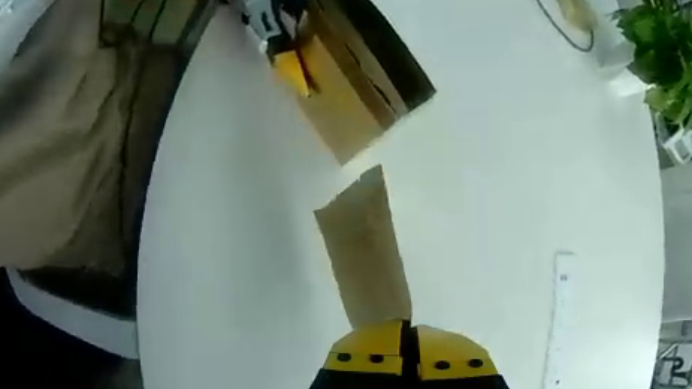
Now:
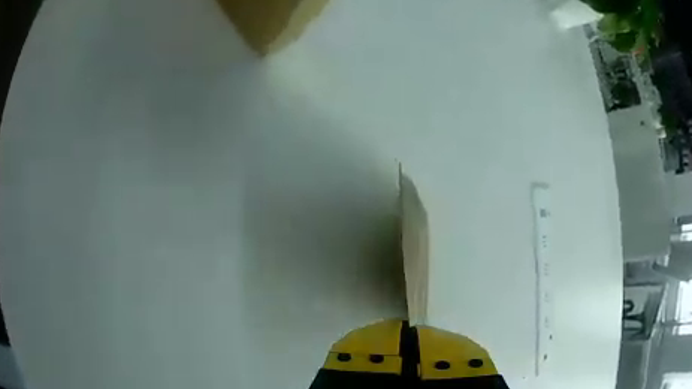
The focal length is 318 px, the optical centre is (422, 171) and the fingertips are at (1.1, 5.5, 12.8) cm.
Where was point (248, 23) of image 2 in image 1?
[331, 142]
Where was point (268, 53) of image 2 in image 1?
[346, 161]
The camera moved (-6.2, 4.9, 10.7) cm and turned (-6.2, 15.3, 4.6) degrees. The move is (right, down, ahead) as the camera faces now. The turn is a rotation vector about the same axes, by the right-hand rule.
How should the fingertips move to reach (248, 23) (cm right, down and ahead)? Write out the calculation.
Match in image 1: (331, 142)
Lens distortion: too large to triangulate
Depth by eye ≈ 17.5 cm
Right of the camera ≈ -11.9 cm
Down from the camera ≈ -10.1 cm
Offset = (right, down, depth) - fingertips = (-11.9, -10.1, 17.5) - (1.1, 5.5, 12.8) = (-13.0, -15.6, 4.7) cm
Would the fingertips close on that exact spot? no
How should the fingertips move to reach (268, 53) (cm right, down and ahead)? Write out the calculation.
Match in image 1: (346, 161)
Lens distortion: too large to triangulate
Depth by eye ≈ 19.2 cm
Right of the camera ≈ -10.8 cm
Down from the camera ≈ -8.3 cm
Offset = (right, down, depth) - fingertips = (-10.8, -8.3, 19.2) - (1.1, 5.5, 12.8) = (-11.9, -13.8, 6.4) cm
Would the fingertips close on that exact spot? no
